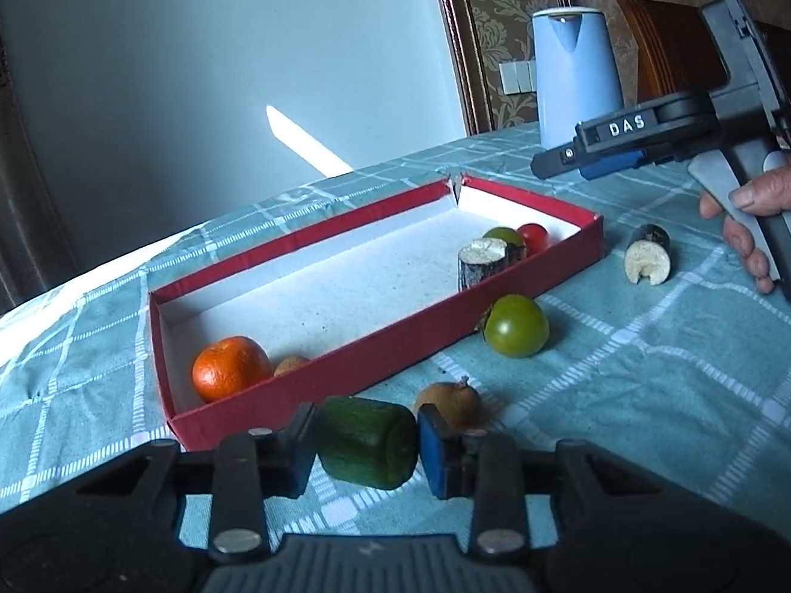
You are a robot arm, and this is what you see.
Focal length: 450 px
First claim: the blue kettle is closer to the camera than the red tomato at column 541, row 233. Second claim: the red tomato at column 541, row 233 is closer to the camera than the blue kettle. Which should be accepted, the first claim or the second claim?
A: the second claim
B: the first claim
A
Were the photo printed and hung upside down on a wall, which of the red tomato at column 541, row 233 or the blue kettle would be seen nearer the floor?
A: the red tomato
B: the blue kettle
B
